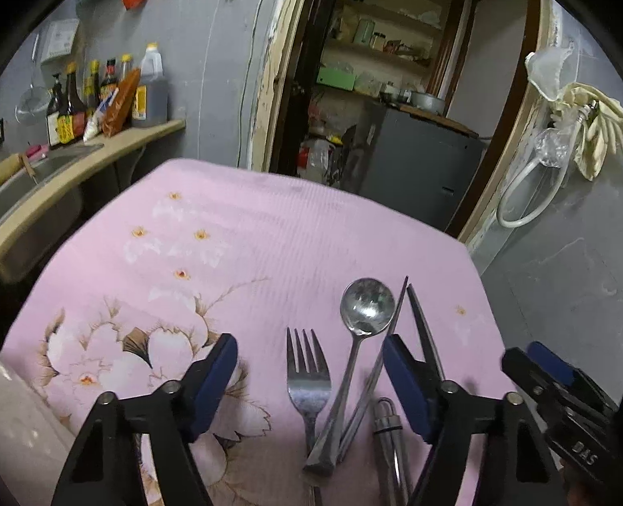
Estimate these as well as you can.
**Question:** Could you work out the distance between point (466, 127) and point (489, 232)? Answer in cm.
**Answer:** 57.9 centimeters

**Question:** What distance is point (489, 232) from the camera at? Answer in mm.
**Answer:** 643 millimeters

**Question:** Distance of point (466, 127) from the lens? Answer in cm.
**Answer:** 86.7 centimeters

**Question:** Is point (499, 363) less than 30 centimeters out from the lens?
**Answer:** Yep

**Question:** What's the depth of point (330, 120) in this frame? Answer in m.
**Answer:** 1.644 meters

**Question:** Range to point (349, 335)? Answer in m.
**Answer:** 0.173 meters

